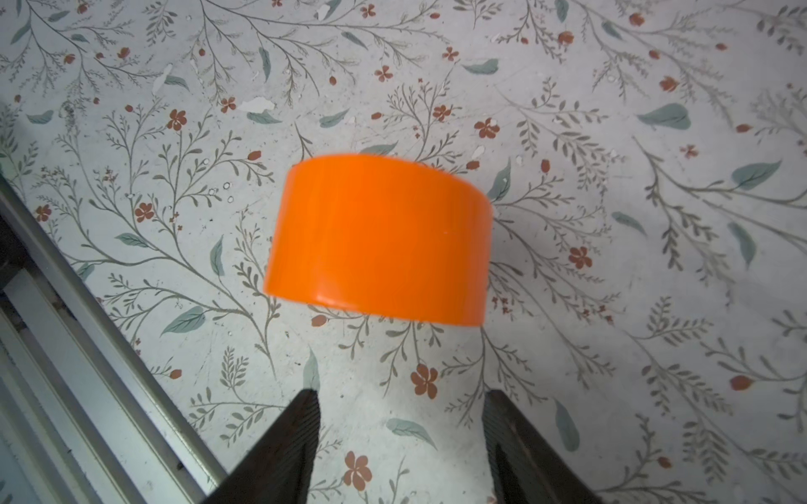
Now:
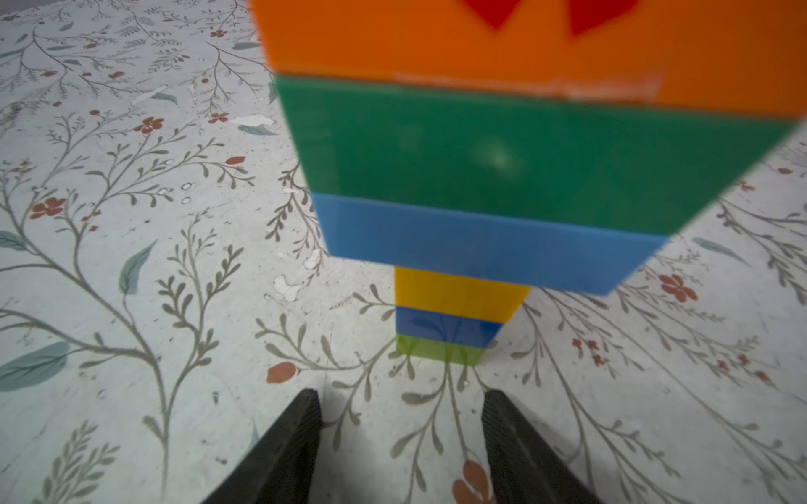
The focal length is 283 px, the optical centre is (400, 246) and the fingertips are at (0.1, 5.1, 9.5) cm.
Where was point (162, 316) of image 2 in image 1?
[245, 289]
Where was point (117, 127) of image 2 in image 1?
[153, 124]
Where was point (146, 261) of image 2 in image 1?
[222, 252]
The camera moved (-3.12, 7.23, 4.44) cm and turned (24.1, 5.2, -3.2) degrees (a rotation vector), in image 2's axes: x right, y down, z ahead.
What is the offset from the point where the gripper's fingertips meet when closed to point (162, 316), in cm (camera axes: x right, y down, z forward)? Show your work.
In image 1: (245, 289)
Lens distortion: small
Without the rotation = (245, 289) rotated by (-24.1, -5.2, 3.2) degrees = (172, 423)
Shift in y = 423 - 316 = 107 px
Pixels from centre = 423 - 246 = 177 px
Depth = (focal length * move down - pixels from centre * move ahead) / shift = (283 * 7.23 - 177 * 4.44) / 107 = (2046.09 - 785.88) / 107 = 1260.21 / 107 = 11.8 cm
Right of the camera: about -9.9 cm
Down from the camera: about 2.7 cm
From the fingertips = (right, down, depth) - fingertips = (-9.9, 2.7, 11.8) - (0.1, 5.1, 9.5) = (-10.0, -2.4, 2.3) cm
Between the fingers? no
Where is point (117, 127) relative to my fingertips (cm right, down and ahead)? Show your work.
In image 1: (153, 124)
Lens distortion: small
Without the rotation = (153, 124) rotated by (-24.1, -5.2, 3.2) degrees = (136, 232)
Shift in y = 232 - 127 = 105 px
Pixels from centre = 232 - 246 = -14 px
Depth = (focal length * move down - pixels from centre * move ahead) / shift = (283 * 7.23 - (-14) * 4.44) / 105 = (2046.09 - (-62.16)) / 105 = 2108.25 / 105 = 20.1 cm
Right of the camera: about -20.2 cm
Down from the camera: about -8.0 cm
From the fingertips = (right, down, depth) - fingertips = (-20.2, -8.0, 20.1) - (0.1, 5.1, 9.5) = (-20.3, -13.1, 10.6) cm
Between the fingers? no
